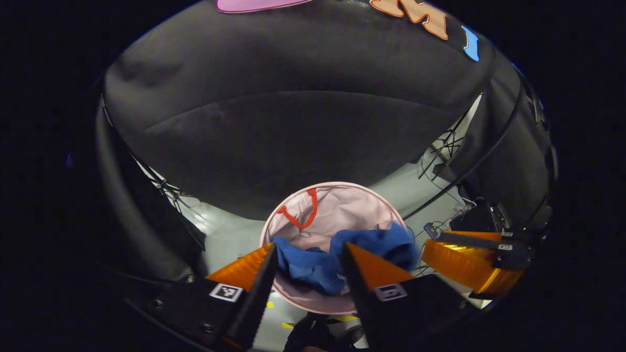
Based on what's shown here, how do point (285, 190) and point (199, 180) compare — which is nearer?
point (199, 180)

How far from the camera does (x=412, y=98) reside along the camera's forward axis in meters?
0.414

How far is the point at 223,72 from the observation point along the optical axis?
255 mm

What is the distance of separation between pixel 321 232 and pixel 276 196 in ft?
0.782

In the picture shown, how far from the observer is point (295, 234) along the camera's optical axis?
0.504m

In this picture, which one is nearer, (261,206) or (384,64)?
(384,64)

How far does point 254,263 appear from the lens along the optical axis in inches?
4.13

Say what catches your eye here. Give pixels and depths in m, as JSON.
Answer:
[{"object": "pale floor", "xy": [227, 235], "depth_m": 0.755}, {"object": "hamper", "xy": [341, 198], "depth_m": 0.473}]

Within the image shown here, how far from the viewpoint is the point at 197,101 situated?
0.284 metres

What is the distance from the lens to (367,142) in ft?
1.766

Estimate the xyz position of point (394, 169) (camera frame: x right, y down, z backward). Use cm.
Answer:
(41.1, -4.1, -77.1)

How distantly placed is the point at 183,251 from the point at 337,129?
851 millimetres

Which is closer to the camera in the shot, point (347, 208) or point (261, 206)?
point (347, 208)

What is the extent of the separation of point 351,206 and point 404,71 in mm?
486

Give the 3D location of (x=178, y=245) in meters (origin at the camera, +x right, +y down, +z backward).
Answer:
(-0.582, 0.333, -0.482)

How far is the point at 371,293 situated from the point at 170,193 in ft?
2.500

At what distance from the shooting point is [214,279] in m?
0.073

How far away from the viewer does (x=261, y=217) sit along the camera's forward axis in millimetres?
750
